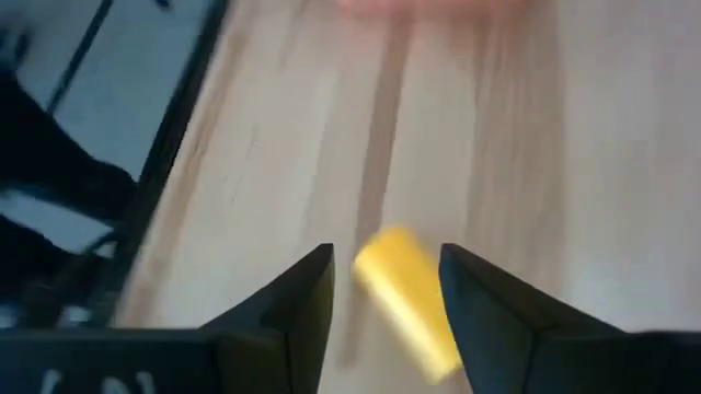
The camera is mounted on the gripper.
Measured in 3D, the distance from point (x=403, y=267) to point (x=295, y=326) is 10 cm.
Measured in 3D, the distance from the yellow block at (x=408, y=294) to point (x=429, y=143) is 9 cm.
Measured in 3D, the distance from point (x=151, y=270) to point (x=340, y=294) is 12 cm.
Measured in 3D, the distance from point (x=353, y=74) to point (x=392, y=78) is 3 cm.
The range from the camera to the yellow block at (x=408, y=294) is 15 cm.
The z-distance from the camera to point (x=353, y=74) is 24 cm.
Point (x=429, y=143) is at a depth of 21 cm.
